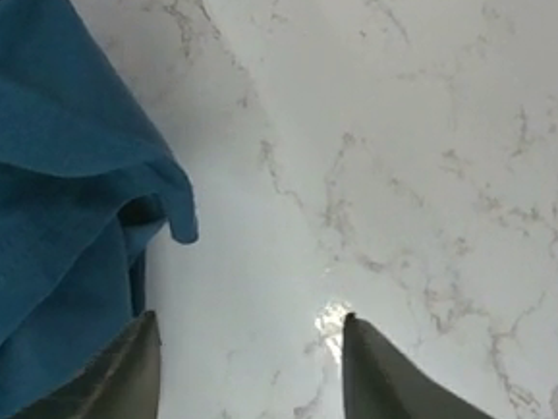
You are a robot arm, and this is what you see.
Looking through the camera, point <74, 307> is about 9.3 inches away.
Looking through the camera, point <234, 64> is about 11.4 inches away.
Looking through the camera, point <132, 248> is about 10.5 inches away.
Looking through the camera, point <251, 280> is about 11.2 inches away.
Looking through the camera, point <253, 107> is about 11.4 inches away.
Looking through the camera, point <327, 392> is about 11.1 inches away.
